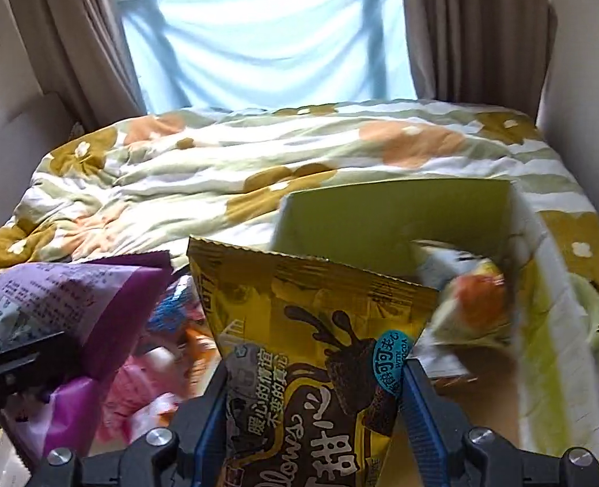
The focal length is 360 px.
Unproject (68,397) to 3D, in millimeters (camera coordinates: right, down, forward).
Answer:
(-102, 64, 119)

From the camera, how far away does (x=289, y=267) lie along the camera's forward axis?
0.11 meters

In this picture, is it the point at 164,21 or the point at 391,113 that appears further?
the point at 164,21

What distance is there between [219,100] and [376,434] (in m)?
1.70

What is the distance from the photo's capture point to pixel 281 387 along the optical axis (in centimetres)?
9.7

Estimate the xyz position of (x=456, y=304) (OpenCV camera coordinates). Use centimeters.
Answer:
(13.3, 5.0, 27.7)

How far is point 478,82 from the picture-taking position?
1191 millimetres

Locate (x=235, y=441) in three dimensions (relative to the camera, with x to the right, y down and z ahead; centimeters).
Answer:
(-2.0, 5.8, 9.2)

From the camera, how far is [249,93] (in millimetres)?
1530

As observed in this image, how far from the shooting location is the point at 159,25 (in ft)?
4.29

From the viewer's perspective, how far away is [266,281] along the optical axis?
0.10 metres

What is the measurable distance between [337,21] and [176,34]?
0.72m

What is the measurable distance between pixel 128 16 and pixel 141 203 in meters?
1.01

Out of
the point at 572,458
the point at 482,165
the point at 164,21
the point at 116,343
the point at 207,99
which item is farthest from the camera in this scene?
the point at 207,99

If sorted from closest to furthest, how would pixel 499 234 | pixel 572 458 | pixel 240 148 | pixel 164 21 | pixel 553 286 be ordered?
pixel 572 458 → pixel 553 286 → pixel 499 234 → pixel 240 148 → pixel 164 21

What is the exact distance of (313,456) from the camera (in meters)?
0.09

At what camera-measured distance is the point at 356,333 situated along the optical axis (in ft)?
0.35

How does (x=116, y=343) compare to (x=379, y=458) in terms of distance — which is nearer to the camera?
(x=379, y=458)

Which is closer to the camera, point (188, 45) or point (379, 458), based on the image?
point (379, 458)

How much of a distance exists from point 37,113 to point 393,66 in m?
1.62

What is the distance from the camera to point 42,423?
0.358 ft

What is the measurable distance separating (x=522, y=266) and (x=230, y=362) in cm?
32.2

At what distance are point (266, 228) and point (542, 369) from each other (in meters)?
0.65
